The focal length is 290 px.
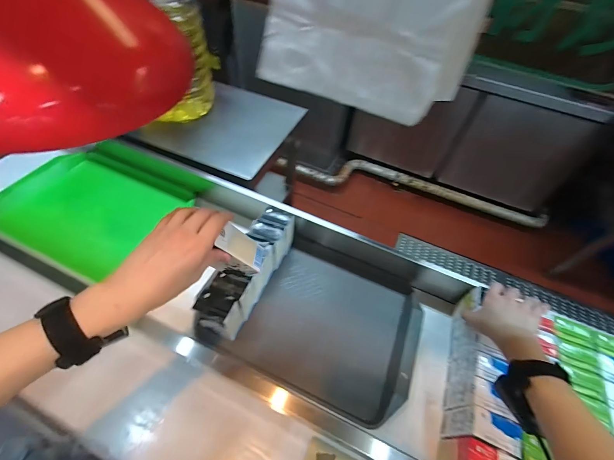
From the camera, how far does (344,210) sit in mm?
1798

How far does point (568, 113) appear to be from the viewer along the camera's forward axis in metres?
1.39

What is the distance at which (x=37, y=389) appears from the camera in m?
0.53

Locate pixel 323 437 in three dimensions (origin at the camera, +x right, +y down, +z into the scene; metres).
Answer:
(0.031, 0.393, 0.546)

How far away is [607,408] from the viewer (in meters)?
0.43

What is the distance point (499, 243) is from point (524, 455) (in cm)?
147.1

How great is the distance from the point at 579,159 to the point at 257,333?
1685mm

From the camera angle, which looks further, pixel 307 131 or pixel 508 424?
pixel 307 131

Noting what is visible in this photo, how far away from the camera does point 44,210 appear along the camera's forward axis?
69.0 cm

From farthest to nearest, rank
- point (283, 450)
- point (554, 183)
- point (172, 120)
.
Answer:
point (554, 183) → point (172, 120) → point (283, 450)

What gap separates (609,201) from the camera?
1.19 metres

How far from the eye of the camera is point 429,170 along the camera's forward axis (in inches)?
63.20

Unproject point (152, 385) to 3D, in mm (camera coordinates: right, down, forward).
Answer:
(-316, 317, 589)

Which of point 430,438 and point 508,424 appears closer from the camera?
point 508,424

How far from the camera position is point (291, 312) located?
0.58 m

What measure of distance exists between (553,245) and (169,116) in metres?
1.78

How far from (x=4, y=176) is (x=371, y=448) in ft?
3.42

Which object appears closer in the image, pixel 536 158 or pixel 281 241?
pixel 281 241

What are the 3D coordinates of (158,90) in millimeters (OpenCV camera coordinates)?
(-157, -148, 305)

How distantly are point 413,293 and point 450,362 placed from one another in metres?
0.14

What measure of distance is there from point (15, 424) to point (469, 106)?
1.74m

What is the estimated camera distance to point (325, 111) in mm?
1564

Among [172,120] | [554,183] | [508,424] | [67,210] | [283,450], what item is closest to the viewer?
[508,424]
